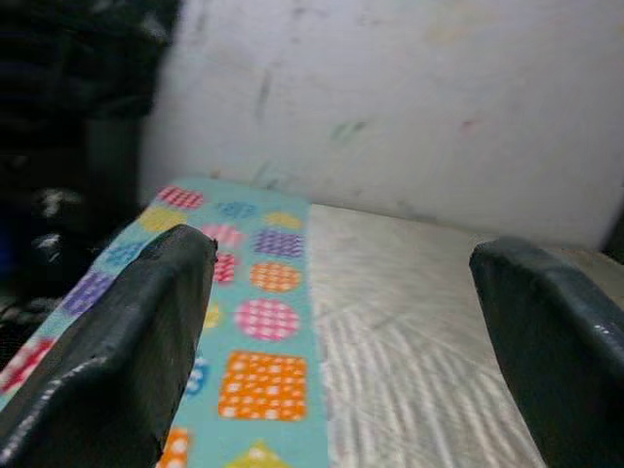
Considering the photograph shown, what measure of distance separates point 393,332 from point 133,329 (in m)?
0.78

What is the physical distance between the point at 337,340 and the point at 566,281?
2.266 ft

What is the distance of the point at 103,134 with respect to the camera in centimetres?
99.2

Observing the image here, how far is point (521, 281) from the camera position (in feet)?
0.26

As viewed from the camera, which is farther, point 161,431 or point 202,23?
point 202,23

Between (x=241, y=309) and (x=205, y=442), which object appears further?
(x=241, y=309)

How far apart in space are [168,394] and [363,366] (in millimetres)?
656

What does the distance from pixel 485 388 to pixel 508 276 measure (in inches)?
28.33

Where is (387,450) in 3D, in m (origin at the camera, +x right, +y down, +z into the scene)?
(0.104, 0.305, 0.543)

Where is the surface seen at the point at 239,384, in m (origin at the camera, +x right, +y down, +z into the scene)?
(-0.109, 0.234, 0.596)

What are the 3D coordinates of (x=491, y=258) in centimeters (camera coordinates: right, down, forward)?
(4.2, 0.7, 9.3)

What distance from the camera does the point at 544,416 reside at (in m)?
0.07

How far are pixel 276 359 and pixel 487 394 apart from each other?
1.212 ft

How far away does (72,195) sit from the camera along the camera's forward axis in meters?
0.99

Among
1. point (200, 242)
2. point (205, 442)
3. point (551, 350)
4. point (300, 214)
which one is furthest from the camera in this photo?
point (300, 214)

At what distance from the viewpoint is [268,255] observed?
0.96m

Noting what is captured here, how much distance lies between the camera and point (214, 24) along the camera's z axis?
1.17 meters

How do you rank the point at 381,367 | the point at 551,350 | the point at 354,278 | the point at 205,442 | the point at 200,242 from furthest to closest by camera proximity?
1. the point at 354,278
2. the point at 381,367
3. the point at 205,442
4. the point at 200,242
5. the point at 551,350

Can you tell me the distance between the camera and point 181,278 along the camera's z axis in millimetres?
75

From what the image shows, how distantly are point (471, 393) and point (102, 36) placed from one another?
1037mm

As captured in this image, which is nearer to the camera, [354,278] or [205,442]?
[205,442]

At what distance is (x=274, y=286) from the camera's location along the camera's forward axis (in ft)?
2.80

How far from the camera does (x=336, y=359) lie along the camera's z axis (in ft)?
2.26
